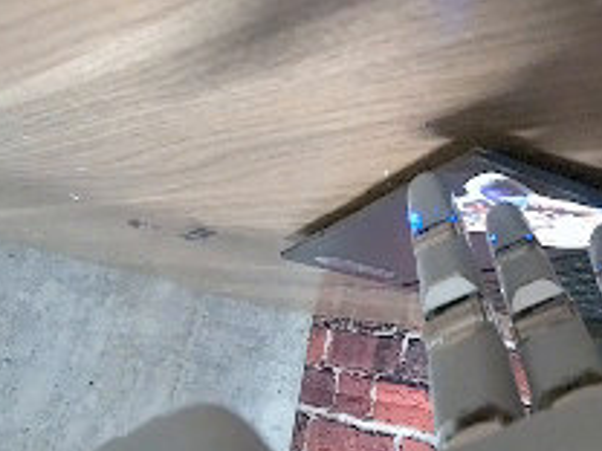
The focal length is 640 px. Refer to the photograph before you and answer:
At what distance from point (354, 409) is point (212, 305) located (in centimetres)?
27.6

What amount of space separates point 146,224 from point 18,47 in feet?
1.018

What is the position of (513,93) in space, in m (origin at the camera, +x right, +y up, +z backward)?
(0.057, 0.033, -0.166)

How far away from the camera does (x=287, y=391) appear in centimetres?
119.7

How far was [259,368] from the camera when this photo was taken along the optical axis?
1.169 meters

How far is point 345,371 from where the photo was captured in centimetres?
106.7

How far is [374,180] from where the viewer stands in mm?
281

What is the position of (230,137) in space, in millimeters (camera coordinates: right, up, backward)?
(-24, 32, -275)

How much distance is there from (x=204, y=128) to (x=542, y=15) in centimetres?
16.8

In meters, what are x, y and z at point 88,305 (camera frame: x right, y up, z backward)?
(-0.284, -0.106, -1.058)

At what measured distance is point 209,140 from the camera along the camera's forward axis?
0.287 m

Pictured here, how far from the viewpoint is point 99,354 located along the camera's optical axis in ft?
3.527

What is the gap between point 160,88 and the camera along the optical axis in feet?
0.799

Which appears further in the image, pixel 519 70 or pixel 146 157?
pixel 146 157

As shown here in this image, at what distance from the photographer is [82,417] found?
1.078 metres

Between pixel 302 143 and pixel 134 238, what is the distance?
0.417m

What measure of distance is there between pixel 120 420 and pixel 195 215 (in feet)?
2.381

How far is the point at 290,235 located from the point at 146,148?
0.142 metres

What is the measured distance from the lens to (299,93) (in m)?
0.212
